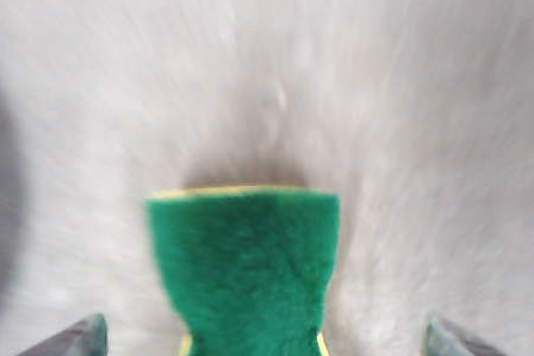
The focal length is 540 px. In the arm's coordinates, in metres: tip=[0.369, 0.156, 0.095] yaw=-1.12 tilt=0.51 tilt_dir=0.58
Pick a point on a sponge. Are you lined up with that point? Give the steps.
Sponge: at (248, 325)
Going straight down, the gripper lands at: (273, 319)
Offset right in the picture ≈ -0.009 m
Offset up in the picture ≈ -0.002 m
Picture right, in the arm's axes = (cos(yaw), sin(yaw)) = (cos(-1.12), sin(-1.12)) = (0.436, -0.900)
Picture up, in the arm's axes = (-sin(yaw), cos(yaw)) = (0.900, 0.436)
Move = offset right × picture right + offset up × picture up = -0.009 × (0.436, -0.900) + (-0.002) × (0.900, 0.436) = (-0.006, 0.007) m
Target = tip + move = (0.369, 0.156) + (-0.006, 0.007) = (0.363, 0.163) m
Distance to move = √((-0.006)² + 0.007²) = 0.009 m
Lined up (within 0.02 m)? 0.009 < 0.02, so yes
